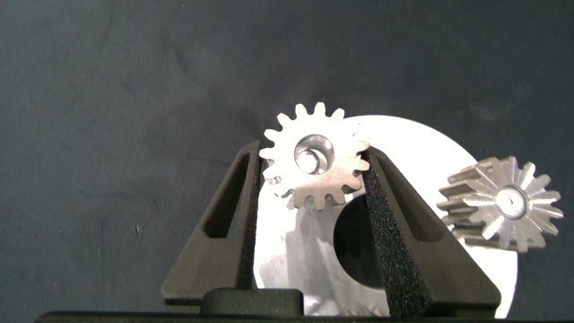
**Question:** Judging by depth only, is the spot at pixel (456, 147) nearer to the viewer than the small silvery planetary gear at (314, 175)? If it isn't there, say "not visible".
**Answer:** no

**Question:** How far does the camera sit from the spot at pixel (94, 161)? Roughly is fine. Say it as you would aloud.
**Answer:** eighteen centimetres

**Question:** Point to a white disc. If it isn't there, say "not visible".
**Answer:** (421, 166)

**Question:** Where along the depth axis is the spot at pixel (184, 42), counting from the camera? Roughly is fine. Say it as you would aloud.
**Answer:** nineteen centimetres

